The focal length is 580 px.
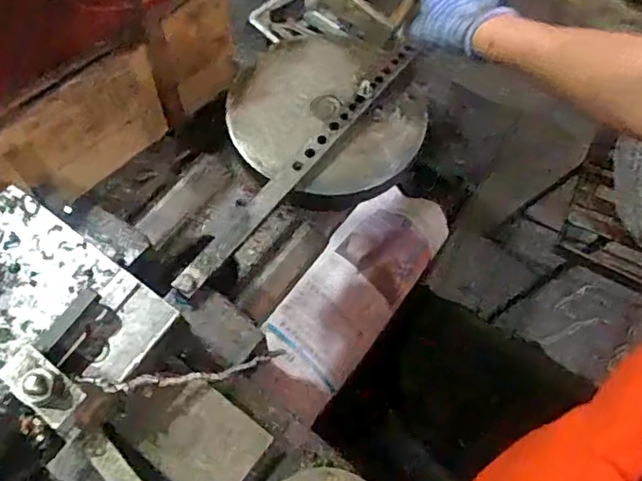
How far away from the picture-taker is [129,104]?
2.030ft

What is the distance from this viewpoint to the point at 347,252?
2.006 ft

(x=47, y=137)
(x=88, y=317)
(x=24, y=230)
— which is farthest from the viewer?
(x=47, y=137)

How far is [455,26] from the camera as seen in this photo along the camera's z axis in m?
0.610

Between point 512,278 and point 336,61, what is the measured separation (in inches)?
38.69

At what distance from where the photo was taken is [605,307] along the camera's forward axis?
53.56 inches

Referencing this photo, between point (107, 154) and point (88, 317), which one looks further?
point (107, 154)

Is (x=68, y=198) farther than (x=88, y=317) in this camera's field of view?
Yes

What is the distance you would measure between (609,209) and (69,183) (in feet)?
2.190

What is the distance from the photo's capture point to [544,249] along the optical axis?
1.416 meters

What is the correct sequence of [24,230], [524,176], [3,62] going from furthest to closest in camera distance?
[524,176]
[3,62]
[24,230]

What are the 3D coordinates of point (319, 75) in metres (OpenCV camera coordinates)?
(-0.003, -0.166, 0.591)

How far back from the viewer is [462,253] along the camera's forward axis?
1422 millimetres

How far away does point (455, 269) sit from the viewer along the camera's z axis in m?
1.424

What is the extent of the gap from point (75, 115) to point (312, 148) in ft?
0.807

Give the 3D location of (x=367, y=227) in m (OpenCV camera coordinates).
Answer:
(0.049, -0.014, 0.623)

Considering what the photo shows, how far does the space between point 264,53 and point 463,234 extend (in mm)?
943

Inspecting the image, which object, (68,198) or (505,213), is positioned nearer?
(68,198)

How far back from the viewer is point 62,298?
415 millimetres

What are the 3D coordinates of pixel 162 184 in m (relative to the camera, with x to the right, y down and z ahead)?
(-0.193, -0.068, 0.698)

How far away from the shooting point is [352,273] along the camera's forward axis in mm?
605

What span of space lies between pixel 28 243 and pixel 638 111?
19.36 inches

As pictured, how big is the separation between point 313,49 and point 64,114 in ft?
0.846
